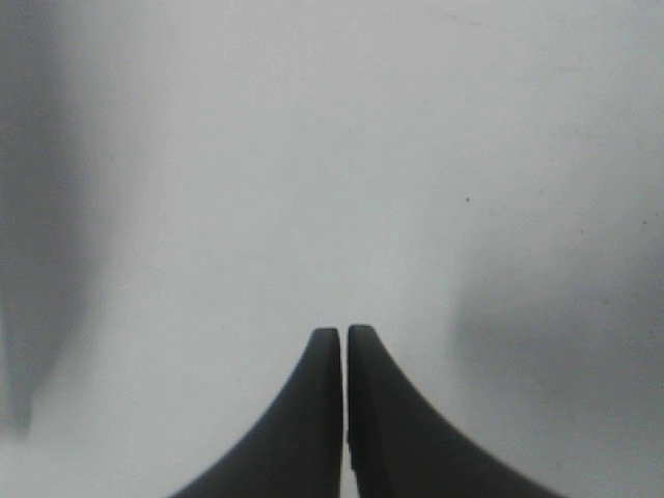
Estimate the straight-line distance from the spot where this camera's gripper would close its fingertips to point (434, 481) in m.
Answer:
0.058

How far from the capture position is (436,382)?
19.0 centimetres

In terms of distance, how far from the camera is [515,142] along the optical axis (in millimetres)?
193

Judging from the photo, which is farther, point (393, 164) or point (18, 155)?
point (18, 155)

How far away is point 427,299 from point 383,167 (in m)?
0.055

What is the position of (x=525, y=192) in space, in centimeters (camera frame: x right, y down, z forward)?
(7.0, -1.3, 18.9)

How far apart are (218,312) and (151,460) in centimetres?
6.9

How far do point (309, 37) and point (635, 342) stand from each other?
0.172 meters

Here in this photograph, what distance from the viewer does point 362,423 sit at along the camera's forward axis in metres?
0.081

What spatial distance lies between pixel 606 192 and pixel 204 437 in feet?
0.602

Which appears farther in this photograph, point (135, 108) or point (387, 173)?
point (135, 108)

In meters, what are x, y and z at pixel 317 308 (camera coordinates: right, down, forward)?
(-0.006, 0.032, 0.208)

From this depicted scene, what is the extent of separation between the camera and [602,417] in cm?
17.2

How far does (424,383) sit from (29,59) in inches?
10.35

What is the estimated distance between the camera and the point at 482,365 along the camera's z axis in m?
0.185

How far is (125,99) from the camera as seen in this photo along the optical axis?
0.257m

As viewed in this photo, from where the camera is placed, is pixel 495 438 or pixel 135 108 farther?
pixel 135 108

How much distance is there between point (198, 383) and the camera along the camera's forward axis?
0.732 ft

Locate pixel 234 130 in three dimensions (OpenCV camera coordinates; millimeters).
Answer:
(-44, -44, 232)

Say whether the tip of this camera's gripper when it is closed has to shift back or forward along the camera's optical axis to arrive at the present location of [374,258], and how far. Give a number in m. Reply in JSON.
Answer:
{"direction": "forward", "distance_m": 0.083}

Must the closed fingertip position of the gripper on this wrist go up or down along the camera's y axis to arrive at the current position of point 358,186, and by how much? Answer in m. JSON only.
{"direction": "up", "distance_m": 0.049}

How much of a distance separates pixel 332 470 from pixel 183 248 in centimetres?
18.5

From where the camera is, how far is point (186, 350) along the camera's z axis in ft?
0.744

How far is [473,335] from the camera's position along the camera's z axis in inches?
7.39

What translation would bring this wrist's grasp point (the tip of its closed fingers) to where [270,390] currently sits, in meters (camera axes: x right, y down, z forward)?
(-0.026, 0.035, 0.093)
